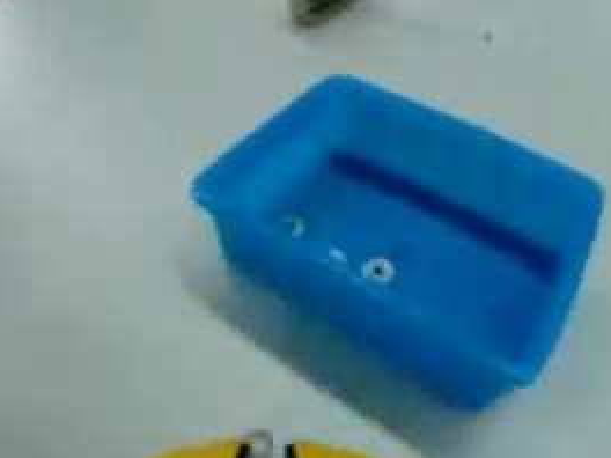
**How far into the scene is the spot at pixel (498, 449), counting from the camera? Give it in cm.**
about 18.5 centimetres

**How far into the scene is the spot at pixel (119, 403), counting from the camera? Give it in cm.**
about 20.3 centimetres

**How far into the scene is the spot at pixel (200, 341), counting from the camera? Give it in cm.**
about 22.6 centimetres

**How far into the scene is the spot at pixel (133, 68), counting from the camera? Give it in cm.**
about 40.1 centimetres

